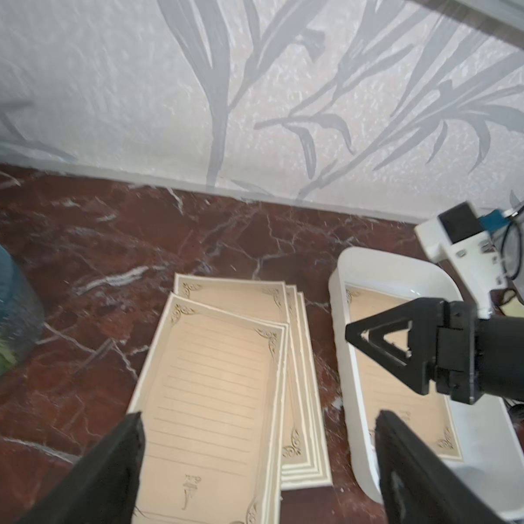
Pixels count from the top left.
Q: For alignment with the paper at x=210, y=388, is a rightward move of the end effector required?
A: Nope
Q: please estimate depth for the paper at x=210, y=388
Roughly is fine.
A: 40 cm
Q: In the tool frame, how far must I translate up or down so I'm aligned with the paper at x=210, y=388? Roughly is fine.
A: Down 23 cm
